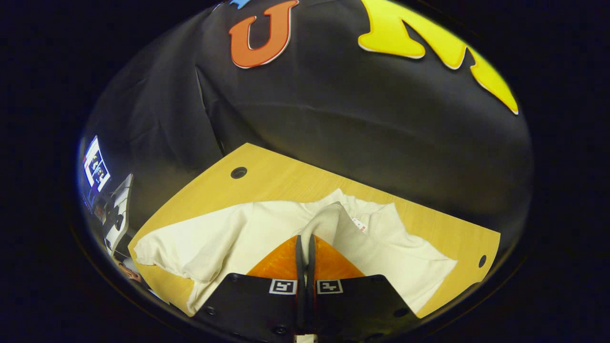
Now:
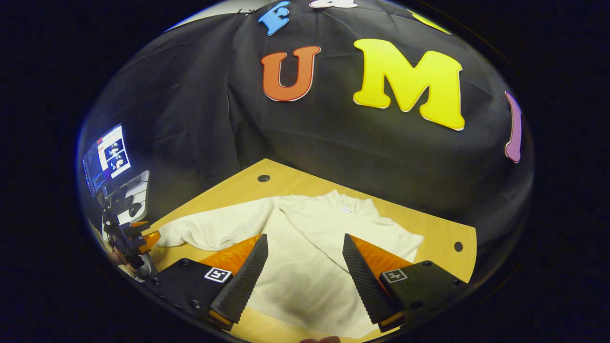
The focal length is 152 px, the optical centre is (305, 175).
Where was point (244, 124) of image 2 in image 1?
[219, 104]
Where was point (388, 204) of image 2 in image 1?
[415, 210]
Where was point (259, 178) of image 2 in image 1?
[233, 173]
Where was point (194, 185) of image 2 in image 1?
[178, 182]
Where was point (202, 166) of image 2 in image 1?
[181, 161]
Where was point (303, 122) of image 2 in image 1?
[284, 88]
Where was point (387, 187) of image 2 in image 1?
[417, 184]
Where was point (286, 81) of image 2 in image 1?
[256, 42]
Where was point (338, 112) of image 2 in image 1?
[334, 66]
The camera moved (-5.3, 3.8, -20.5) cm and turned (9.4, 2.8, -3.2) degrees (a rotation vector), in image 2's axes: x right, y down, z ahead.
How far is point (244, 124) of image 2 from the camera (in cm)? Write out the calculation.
Match in image 1: (219, 104)
Lens distortion: too large to triangulate
Depth ≈ 79.5 cm
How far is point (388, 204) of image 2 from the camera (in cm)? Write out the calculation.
Match in image 1: (415, 210)
Lens distortion: too large to triangulate
Depth ≈ 49.7 cm
